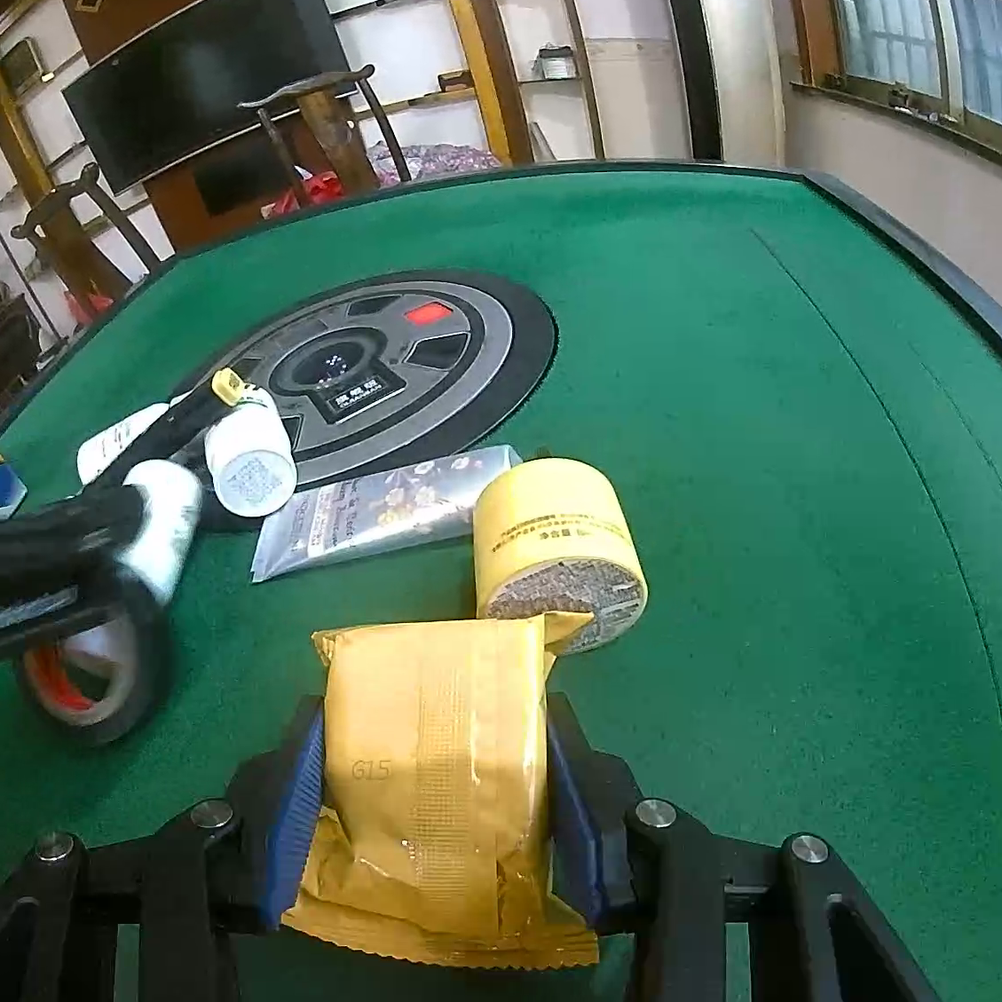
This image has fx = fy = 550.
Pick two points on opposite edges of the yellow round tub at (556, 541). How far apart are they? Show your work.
Actual size ≈ 4.0 cm
Opposite edges: (474, 561), (636, 551)
Size in pixels = √((636 - 474)² + (561 - 551)²) = 162 px
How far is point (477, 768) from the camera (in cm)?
9.7
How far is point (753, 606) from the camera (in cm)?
13.6
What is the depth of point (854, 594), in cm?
12.7
